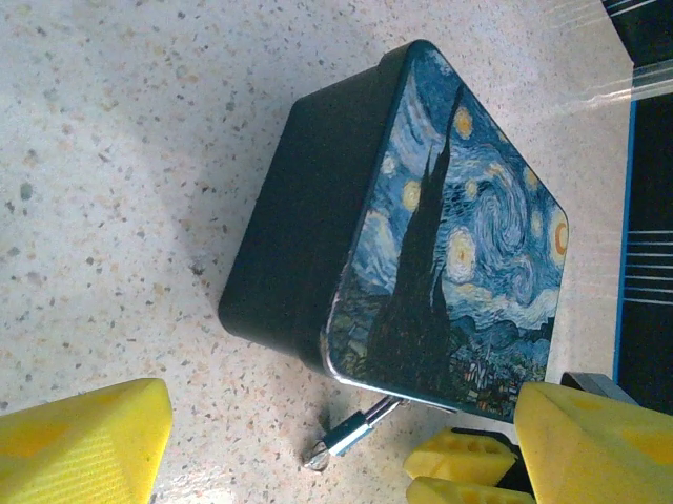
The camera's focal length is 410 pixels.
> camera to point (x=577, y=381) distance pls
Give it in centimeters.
~22.7 centimeters
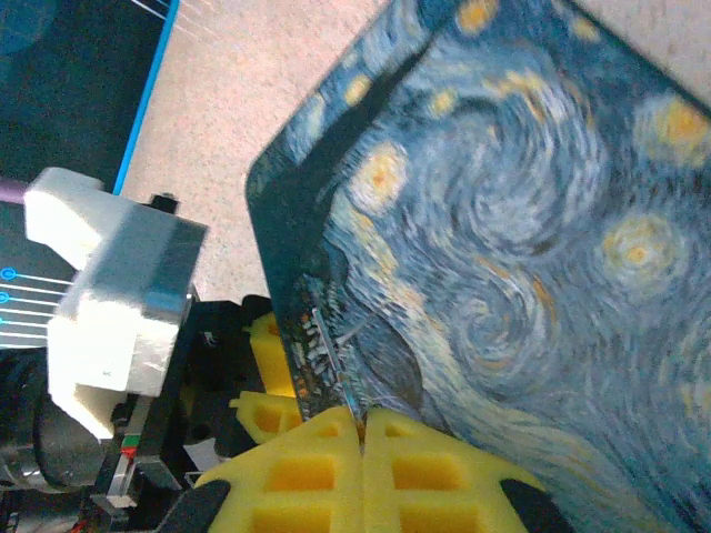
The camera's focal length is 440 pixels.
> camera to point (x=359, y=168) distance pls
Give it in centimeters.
~14.4 centimeters
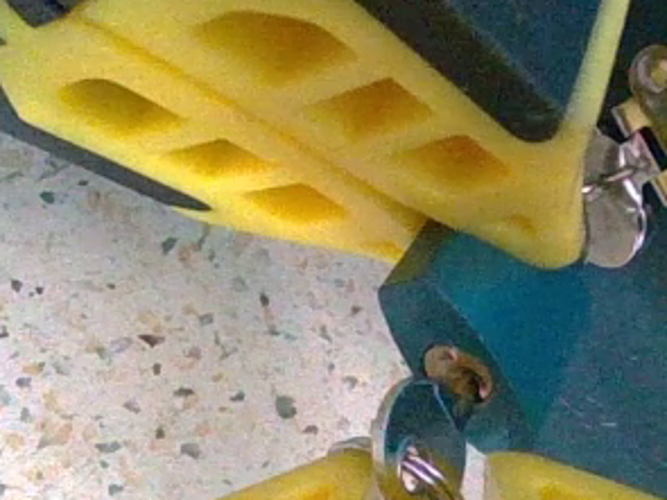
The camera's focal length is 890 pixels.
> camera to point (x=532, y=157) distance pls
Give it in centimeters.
~7.6 centimeters
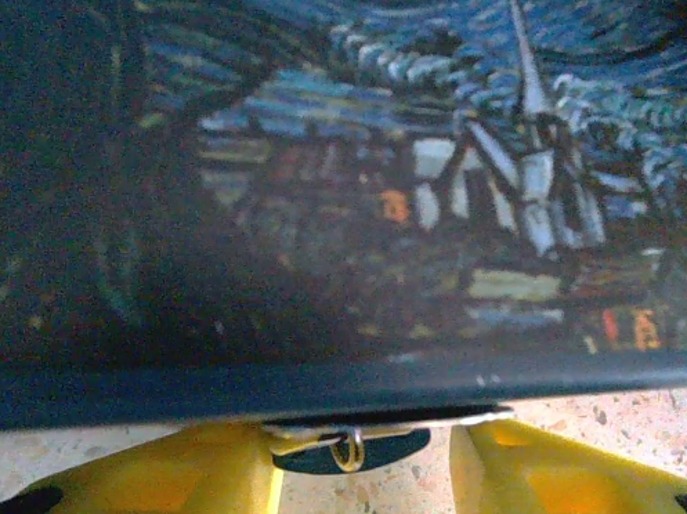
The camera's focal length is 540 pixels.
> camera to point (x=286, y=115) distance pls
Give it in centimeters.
~5.5 centimeters
